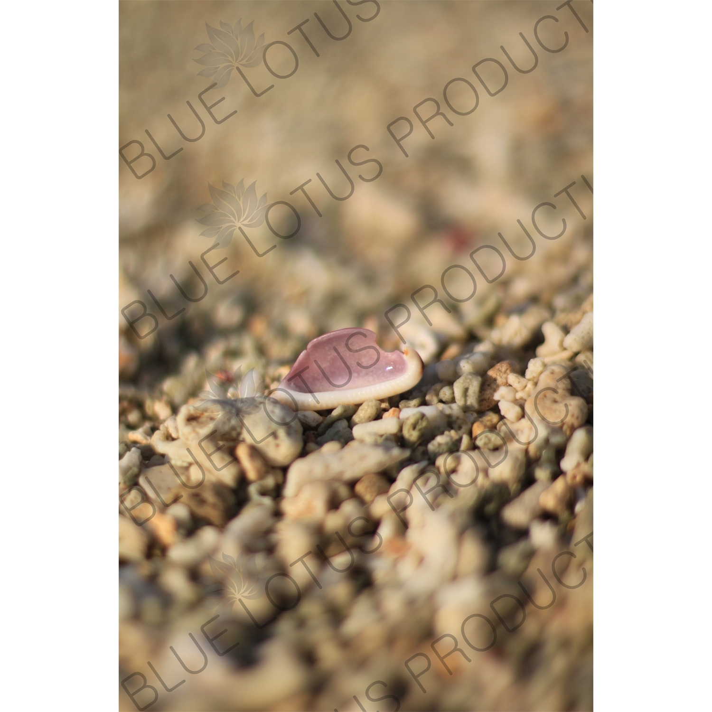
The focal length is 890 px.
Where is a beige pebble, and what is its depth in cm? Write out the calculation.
Position in the image: (341, 465)
Endpoints: (287, 476), (409, 451)
Span in pixels = sqrt((409 - 287)^2 + (476 - 451)^2) = 125 px
Actual span: about 1.5 cm
Depth = focal length * actual span / span in pixels = 890 * 1.5 / 125 = 10.7 cm
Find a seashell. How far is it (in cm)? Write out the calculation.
Position in the image: (347, 372)
Endpoints: (270, 394), (420, 360)
Span in pixels = sqrt((420 - 270)^2 + (394 - 360)^2) = 154 px
Actual span: about 2.0 cm
Depth = focal length * actual span / span in pixels = 890 * 2.0 / 154 = 11.6 cm
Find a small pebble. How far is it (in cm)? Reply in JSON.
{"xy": [524, 507], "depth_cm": 10.5}
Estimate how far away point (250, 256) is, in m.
0.118
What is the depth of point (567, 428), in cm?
10.9
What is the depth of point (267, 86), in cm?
11.6
